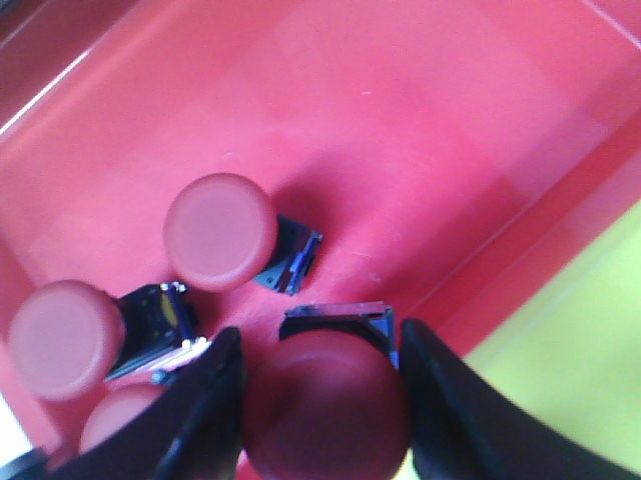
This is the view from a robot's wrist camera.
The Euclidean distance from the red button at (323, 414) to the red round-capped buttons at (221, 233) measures 7.5 centimetres.
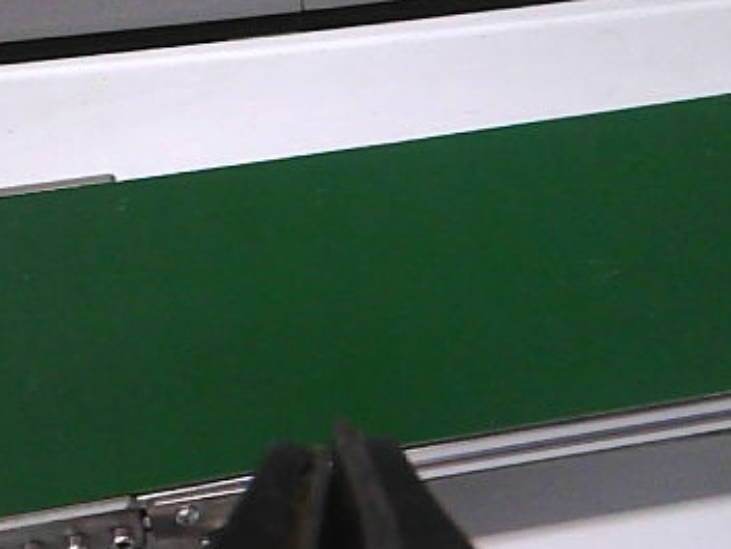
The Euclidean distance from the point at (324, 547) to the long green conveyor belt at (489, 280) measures 30.2 centimetres.
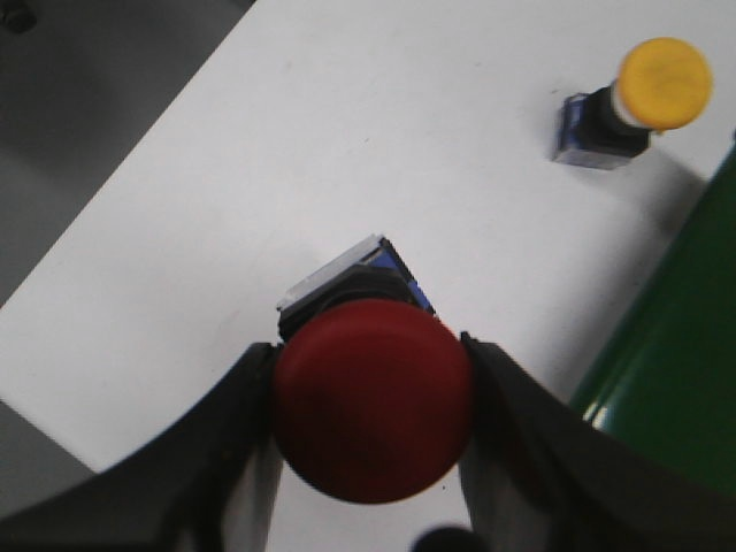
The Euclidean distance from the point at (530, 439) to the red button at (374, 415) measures 3.4 centimetres.
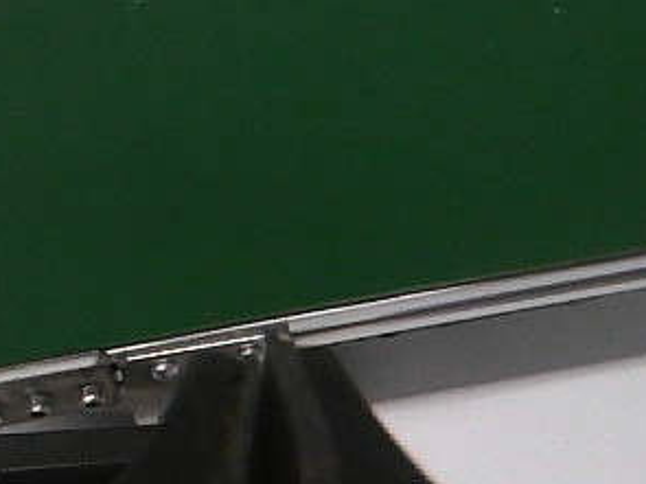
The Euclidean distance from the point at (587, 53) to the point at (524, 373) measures 10.8 centimetres.
